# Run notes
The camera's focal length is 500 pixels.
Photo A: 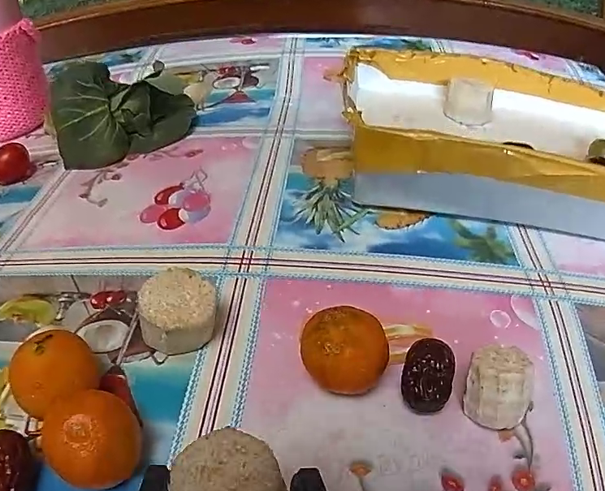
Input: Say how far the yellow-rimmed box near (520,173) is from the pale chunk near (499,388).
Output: 124 millimeters.
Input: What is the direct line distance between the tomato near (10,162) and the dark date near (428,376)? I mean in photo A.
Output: 310 millimeters.
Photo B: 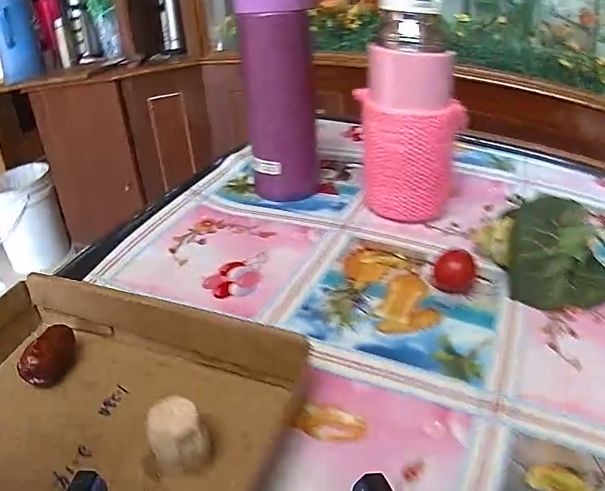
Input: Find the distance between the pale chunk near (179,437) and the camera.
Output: 198 millimeters.
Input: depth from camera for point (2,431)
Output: 227 millimeters.
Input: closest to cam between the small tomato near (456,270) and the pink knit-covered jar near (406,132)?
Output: The small tomato.
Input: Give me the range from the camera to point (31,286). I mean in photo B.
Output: 299 millimeters.
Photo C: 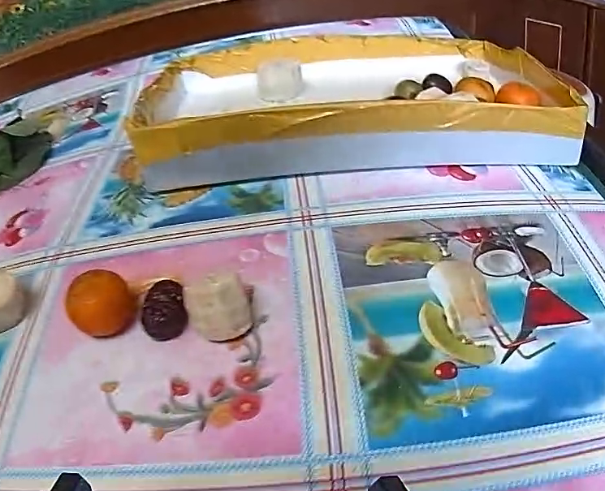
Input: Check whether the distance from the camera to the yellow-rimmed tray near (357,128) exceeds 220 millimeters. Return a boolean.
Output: True
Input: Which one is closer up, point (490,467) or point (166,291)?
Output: Point (490,467).
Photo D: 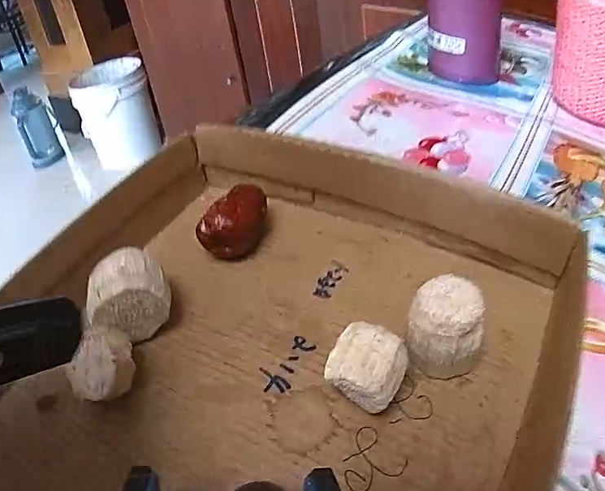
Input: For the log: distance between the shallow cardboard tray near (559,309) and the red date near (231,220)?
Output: 145 millimeters.
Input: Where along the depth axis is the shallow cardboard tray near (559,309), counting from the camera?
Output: 184 millimeters.
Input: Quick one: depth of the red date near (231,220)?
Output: 220 millimeters.
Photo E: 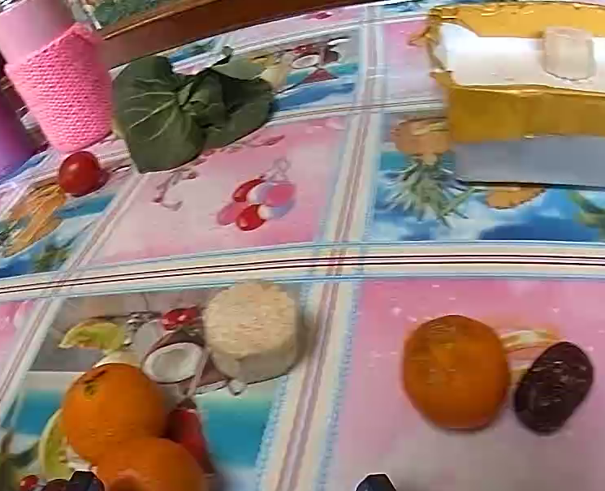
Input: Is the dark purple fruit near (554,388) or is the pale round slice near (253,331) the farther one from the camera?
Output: The pale round slice.
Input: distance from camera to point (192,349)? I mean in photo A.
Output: 190 millimeters.
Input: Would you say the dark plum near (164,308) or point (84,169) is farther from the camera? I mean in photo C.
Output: Point (84,169).
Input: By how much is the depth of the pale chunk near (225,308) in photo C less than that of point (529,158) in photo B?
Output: 316 millimeters.
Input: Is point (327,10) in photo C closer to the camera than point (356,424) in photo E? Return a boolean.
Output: False
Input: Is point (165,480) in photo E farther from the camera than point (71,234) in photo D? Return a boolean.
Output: False
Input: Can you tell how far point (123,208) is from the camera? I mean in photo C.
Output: 303 millimeters.
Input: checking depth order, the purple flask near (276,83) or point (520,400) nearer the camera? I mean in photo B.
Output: Point (520,400).
